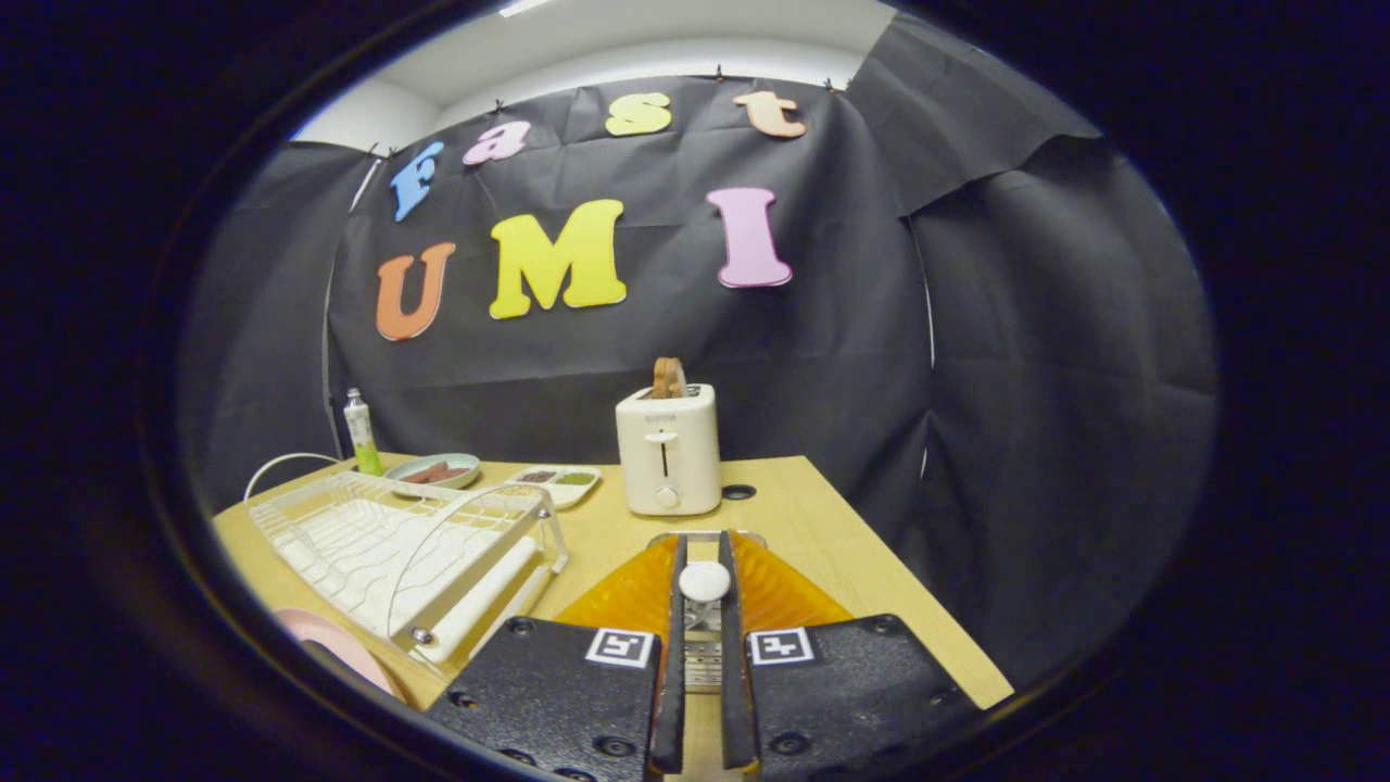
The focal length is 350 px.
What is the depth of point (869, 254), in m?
0.685
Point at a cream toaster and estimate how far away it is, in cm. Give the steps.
Location: (668, 427)
Opposite edges: (619, 454), (716, 447)
Size in pixels = √((716 - 619)² + (454 - 447)²) = 97 px
Physical size ≈ 11.9 cm
Depth = focal length × physical size / size in pixels = 350 × 11.9 / 97 = 42.9 cm
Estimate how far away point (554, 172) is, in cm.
65.2
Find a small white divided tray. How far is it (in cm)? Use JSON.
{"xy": [567, 492], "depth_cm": 49.4}
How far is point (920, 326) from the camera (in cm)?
69.2
